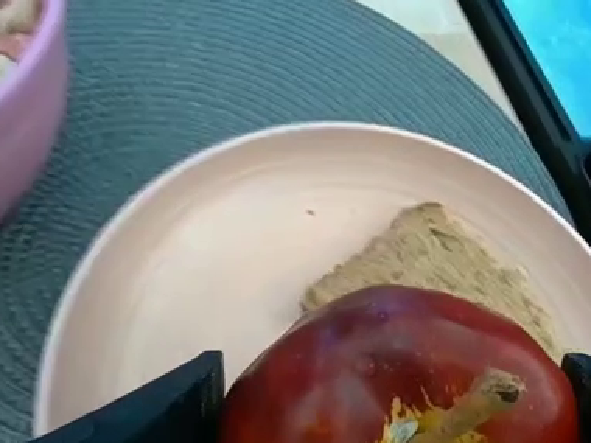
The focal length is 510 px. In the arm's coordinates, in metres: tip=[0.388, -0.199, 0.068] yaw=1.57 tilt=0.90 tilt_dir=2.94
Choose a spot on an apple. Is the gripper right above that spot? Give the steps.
Apple: at (395, 420)
Spot straight below the gripper: (391, 373)
Gap right in the image ≈ -0.007 m
Gap up in the image ≈ -0.016 m
Image right, in the arm's axes = (cos(yaw), sin(yaw)) = (cos(1.57), sin(1.57)) = (0.001, 1.000)
Image up, in the arm's axes = (-sin(yaw), cos(yaw)) = (-1.000, 0.001)
Move = gap right * image right + gap up * image up = -0.007 * (0.001, 1.000) + (-0.016) * (-1.000, 0.001) = (0.016, -0.007) m
Goal = tip + move = (0.388, -0.199) + (0.016, -0.007) = (0.404, -0.206) m
Distance to move = sqrt(0.016^2 + (-0.007)^2) = 0.017 m
Lined up (within 0.02 m)? 0.017 < 0.02, so yes
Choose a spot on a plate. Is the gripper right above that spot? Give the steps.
Plate: at (202, 251)
Spot straight below the gripper: (391, 373)
Gap right in the image ≈ -0.048 m
Gap up in the image ≈ 0.062 m
Image right, in the arm's axes = (cos(yaw), sin(yaw)) = (cos(1.57), sin(1.57)) = (0.001, 1.000)
Image up, in the arm's axes = (-sin(yaw), cos(yaw)) = (-1.000, 0.001)
Move = gap right * image right + gap up * image up = -0.048 * (0.001, 1.000) + 0.062 * (-1.000, 0.001) = (-0.062, -0.048) m
Goal = tip + move = (0.388, -0.199) + (-0.062, -0.048) = (0.326, -0.247) m
Distance to move = sqrt((-0.062)^2 + (-0.048)^2) = 0.078 m
Lined up (within 0.02 m)? 0.078 >= 0.02, so no
